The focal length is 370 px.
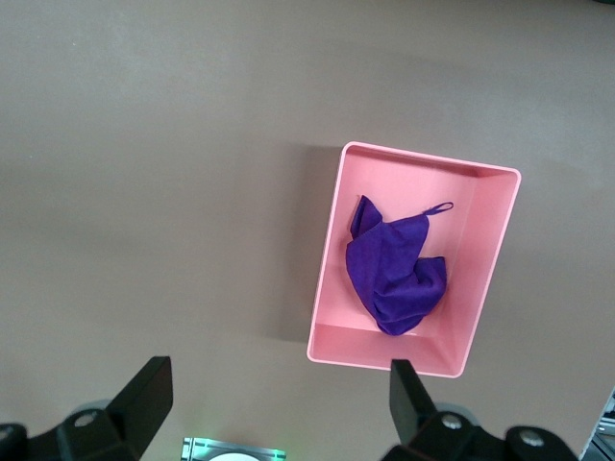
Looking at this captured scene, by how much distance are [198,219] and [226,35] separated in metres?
0.273

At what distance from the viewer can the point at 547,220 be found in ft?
1.987

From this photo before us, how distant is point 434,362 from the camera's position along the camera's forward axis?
0.590 m

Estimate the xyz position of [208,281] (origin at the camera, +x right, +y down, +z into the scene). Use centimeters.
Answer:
(-16.9, 8.3, 61.6)

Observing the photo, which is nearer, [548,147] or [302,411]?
[548,147]

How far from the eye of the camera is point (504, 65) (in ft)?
1.781

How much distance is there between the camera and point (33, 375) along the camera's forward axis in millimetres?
652

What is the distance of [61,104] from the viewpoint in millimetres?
539

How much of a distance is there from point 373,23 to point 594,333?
2.143 ft

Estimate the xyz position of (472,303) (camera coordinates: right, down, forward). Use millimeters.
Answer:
(242, 106, 552)

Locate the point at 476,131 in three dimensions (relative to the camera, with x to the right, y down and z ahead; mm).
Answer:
(254, -155, 566)

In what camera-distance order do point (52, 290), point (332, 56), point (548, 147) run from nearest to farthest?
point (332, 56)
point (548, 147)
point (52, 290)

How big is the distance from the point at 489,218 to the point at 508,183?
5.8 cm

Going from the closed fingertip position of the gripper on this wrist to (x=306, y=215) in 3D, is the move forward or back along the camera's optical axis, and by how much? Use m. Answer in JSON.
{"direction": "forward", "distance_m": 0.428}

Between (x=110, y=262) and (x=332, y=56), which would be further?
(x=110, y=262)

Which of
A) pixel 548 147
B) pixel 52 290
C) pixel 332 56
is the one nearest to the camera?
pixel 332 56

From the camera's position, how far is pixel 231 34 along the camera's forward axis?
1.712 feet

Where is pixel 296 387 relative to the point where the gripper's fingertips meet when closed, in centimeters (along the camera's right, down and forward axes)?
(-1.4, 22.3, 51.0)

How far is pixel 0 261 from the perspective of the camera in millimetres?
597

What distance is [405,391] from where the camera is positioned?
12.5 centimetres

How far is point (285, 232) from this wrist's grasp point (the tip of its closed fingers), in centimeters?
43.9

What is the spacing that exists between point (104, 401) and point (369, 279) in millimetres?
532

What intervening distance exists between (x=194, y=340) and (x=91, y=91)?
42.4cm

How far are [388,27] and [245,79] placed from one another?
0.713ft

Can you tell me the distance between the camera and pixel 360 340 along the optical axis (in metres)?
0.615

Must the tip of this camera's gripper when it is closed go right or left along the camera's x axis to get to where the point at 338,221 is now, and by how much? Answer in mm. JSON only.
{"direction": "right", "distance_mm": 57}

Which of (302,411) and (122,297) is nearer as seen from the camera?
(122,297)
